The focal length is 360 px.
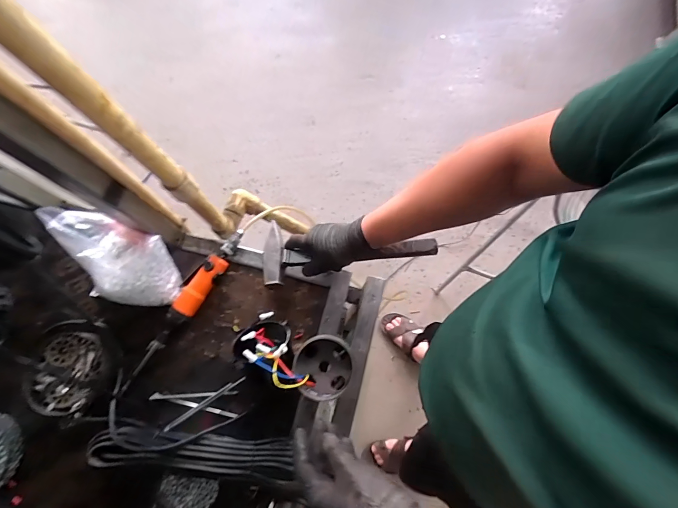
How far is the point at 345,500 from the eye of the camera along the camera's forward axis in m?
0.365

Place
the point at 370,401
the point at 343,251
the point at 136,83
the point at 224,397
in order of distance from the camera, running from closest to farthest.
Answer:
the point at 343,251 → the point at 224,397 → the point at 370,401 → the point at 136,83

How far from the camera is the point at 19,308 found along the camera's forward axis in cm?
67.1

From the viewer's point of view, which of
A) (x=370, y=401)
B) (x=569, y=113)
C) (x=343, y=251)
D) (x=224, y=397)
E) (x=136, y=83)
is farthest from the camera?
(x=136, y=83)

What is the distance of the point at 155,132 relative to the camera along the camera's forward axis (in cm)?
167.6

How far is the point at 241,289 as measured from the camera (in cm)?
68.8

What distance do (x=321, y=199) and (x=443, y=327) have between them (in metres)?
1.166

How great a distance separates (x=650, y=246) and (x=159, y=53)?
2.051 m

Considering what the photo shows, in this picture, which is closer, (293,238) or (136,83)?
(293,238)

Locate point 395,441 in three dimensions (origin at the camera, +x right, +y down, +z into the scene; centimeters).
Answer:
(20.3, 67.7, 130.2)

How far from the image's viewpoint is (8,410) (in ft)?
2.051

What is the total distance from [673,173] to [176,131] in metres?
1.836

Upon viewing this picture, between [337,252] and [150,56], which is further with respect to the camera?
[150,56]

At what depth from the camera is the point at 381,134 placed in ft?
5.657

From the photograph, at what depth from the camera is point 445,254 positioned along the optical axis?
151.9cm

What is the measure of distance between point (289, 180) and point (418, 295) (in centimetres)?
77.0

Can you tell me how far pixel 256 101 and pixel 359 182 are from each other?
2.293ft

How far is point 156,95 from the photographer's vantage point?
162.2 centimetres

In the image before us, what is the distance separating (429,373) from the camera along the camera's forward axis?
1.532 feet

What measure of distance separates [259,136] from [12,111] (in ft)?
4.728

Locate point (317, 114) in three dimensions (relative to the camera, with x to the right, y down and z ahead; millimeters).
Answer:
(-106, -700, 1803)

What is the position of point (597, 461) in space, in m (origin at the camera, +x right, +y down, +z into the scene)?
(0.168, 0.135, 0.234)

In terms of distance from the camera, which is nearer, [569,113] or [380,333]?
[569,113]
